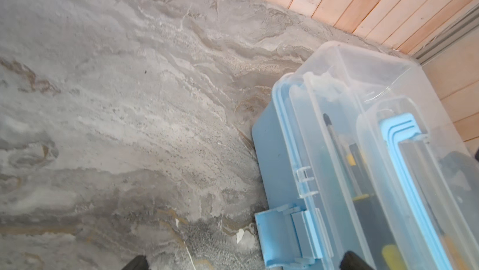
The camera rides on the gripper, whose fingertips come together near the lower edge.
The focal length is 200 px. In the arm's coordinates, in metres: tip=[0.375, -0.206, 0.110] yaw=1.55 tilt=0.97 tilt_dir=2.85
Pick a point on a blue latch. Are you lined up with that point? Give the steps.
Blue latch: pixel (285, 238)
Going straight down, the gripper lands at: (201, 262)
Gap right in the image ≈ 0.066 m
Gap up in the image ≈ 0.017 m
Image right, in the arm's axes = (cos(yaw), sin(yaw)) = (cos(1.55), sin(1.55)) = (0.021, 1.000)
Image up, in the arm's axes = (-sin(yaw), cos(yaw)) = (-1.000, 0.021)
Move = gap right × image right + gap up × image up = 0.066 × (0.021, 1.000) + 0.017 × (-1.000, 0.021) = (-0.016, 0.066) m
New position = tip + move = (0.375, -0.206) + (-0.016, 0.066) = (0.359, -0.140) m
Distance to move = √((-0.016)² + 0.066²) = 0.068 m
Lined up (within 0.02 m)? 0.068 ≥ 0.02, so no
